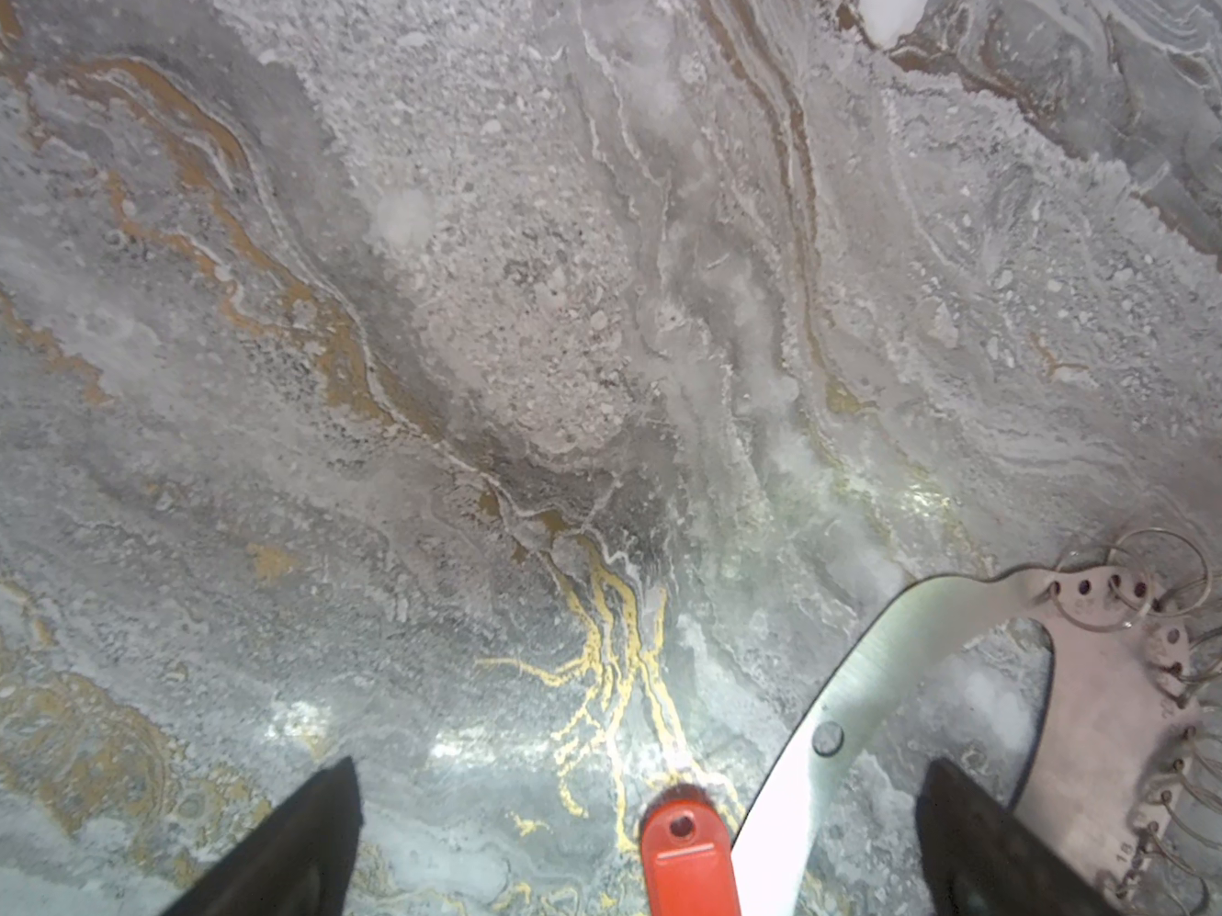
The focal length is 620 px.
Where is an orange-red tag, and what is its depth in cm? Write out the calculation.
Pixel: (689, 876)
Edge pixels: (649, 904), (736, 890)
Size in pixels = sqrt((736 - 649)^2 + (904 - 890)^2) = 88 px
Real size: about 2.2 cm
Depth = focal length * real size / size in pixels = 620 * 2.2 / 88 = 15.5 cm
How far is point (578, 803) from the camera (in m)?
0.152
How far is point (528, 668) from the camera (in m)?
0.147
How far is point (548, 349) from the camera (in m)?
0.142
